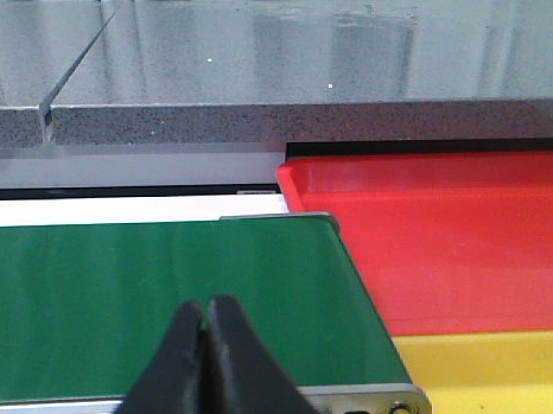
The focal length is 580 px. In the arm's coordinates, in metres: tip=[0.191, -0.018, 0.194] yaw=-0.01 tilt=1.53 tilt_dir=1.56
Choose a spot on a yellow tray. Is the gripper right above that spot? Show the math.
Yellow tray: at (502, 402)
Spot straight below the gripper: below the picture
Offset right in the picture ≈ 0.165 m
Offset up in the picture ≈ 0.163 m
Picture right, in the arm's axes = (cos(yaw), sin(yaw)) = (cos(-0.01), sin(-0.01)) = (1.000, -0.010)
Picture up, in the arm's axes = (-sin(yaw), cos(yaw)) = (0.010, 1.000)
Move = offset right × picture right + offset up × picture up = 0.165 × (1.000, -0.010) + 0.163 × (0.010, 1.000) = (0.167, 0.161) m
Goal = tip + move = (0.191, -0.018) + (0.167, 0.161) = (0.358, 0.143) m
Length of the move = √(0.167² + 0.161²) = 0.232 m
Lined up (within 0.02 m)? 0.232 ≥ 0.02, so no
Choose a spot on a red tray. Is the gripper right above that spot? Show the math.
Red tray: at (453, 235)
Spot straight below the gripper: below the picture
Offset right in the picture ≈ 0.208 m
Offset up in the picture ≈ 0.345 m
Picture right, in the arm's axes = (cos(yaw), sin(yaw)) = (cos(-0.01), sin(-0.01)) = (1.000, -0.010)
Picture up, in the arm's axes = (-sin(yaw), cos(yaw)) = (0.010, 1.000)
Move = offset right × picture right + offset up × picture up = 0.208 × (1.000, -0.010) + 0.345 × (0.010, 1.000) = (0.211, 0.343) m
Goal = tip + move = (0.191, -0.018) + (0.211, 0.343) = (0.402, 0.325) m
Length of the move = √(0.211² + 0.343²) = 0.403 m
Lined up (within 0.02 m)? 0.403 ≥ 0.02, so no
